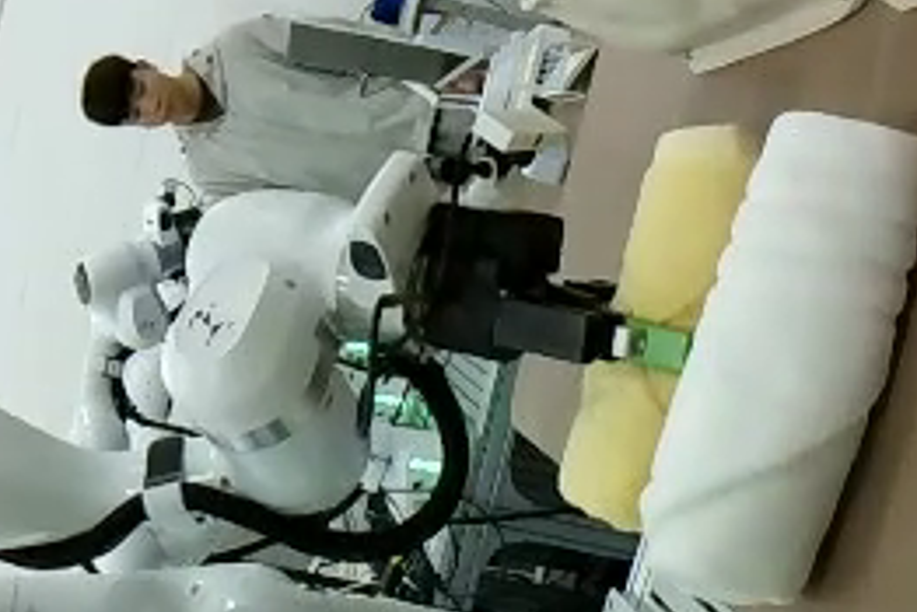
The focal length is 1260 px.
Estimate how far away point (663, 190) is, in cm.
67.8
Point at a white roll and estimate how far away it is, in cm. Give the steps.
Position in the image: (782, 382)
Edge pixels: (705, 597), (871, 125)
Apparent size = sqrt((871 - 705)^2 + (597 - 125)^2) = 500 px
Real size: about 21.3 cm
Depth = focal length * real size / apparent size = 1260 * 21.3 / 500 = 53.7 cm
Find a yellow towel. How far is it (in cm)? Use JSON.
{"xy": [694, 183], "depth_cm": 66.4}
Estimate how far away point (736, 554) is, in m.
0.523
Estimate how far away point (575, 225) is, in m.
1.130
